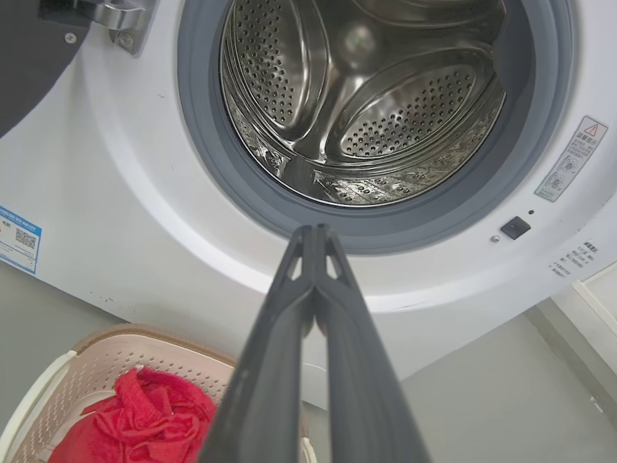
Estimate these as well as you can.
What distance is pixel x=88, y=381 from the camera at? Report lengths in mm. Answer: 413 mm.
what is distance of pixel x=499, y=384 to the camera
Report lengths in mm. Answer: 1021 mm.
Depth check: which is nearer the camera, pixel x=402, y=102 or pixel x=105, y=138? Answer: Pixel x=105, y=138.
So how far away from us is pixel x=152, y=255 in this picture? Report lengths in mm. Answer: 420 mm.
What distance separates pixel x=19, y=192 from the camera? Report lengths in mm. Answer: 388 mm.
Pixel x=425, y=268 closer than 250 mm to the lens? (yes/no) Answer: No.
Estimate the real-world distance between pixel x=402, y=102 and pixel x=425, y=268. Report lengths in mm. Answer: 412 mm.
